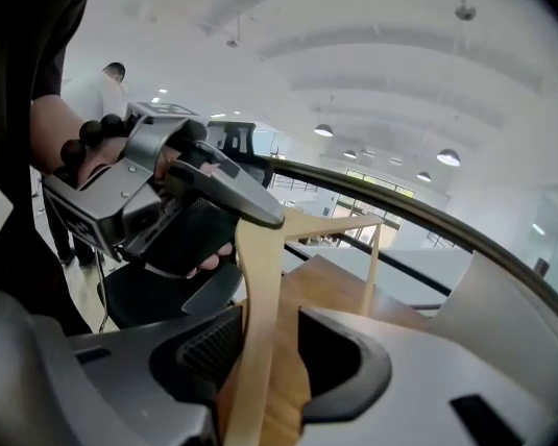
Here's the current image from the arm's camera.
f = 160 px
<question>How far off is point (378, 296) from point (312, 299), in mm?</question>
<answer>218</answer>
<question>Looking at this photo, what's the depth of point (384, 134), in mm?</question>
<answer>4641</answer>
<question>Estimate the camera's range to point (378, 296). I need it in mm.</question>
<answer>387</answer>
<question>Point (385, 160) is how far from the camera, in mm?</question>
<answer>5336</answer>
<question>Answer this for the image: point (216, 232) closer to the camera than point (312, 299)? (yes/no)</question>
<answer>yes</answer>
<question>how about point (189, 218), is it farther than 300 millimeters from the camera
(yes/no)</question>
<answer>no</answer>
